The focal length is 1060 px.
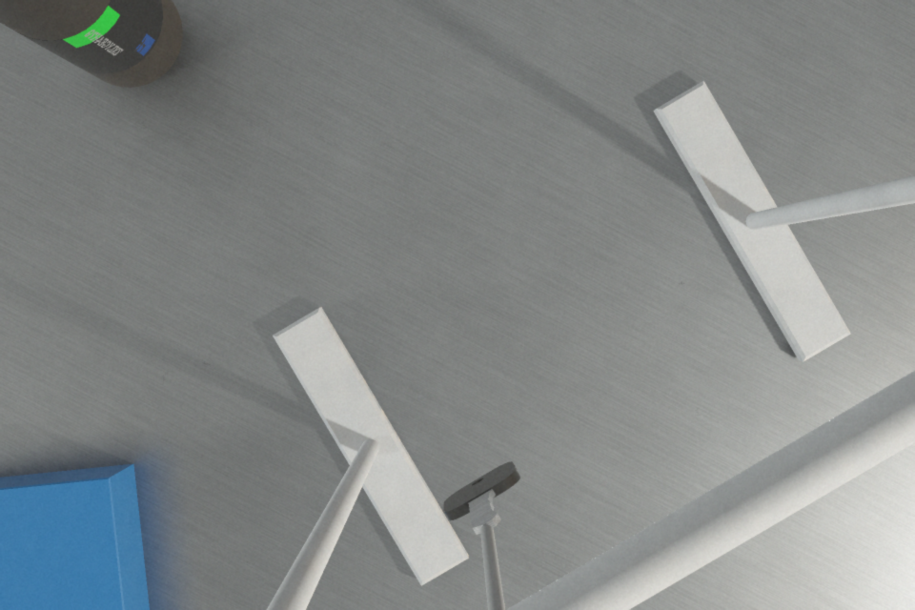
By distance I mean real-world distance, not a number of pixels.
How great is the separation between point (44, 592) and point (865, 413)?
19.42 inches

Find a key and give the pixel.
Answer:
[481, 497]

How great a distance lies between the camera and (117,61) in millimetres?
530

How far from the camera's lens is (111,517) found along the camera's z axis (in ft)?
1.808

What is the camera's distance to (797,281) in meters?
0.579

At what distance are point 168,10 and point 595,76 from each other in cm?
23.2

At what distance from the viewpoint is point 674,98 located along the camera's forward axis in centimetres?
57.8

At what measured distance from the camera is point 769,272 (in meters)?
0.578

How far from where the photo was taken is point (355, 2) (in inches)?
23.11

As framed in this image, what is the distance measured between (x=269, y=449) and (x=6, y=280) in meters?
0.173

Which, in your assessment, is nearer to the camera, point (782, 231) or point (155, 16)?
point (155, 16)

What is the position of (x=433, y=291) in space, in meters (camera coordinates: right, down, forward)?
(-0.014, -0.008, 0.591)

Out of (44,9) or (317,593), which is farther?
(317,593)

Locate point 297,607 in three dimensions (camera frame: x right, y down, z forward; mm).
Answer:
(-43, 82, 288)

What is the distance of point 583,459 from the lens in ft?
1.945

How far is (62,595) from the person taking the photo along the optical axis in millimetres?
552

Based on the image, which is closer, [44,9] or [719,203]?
[44,9]

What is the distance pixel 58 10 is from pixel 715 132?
335mm
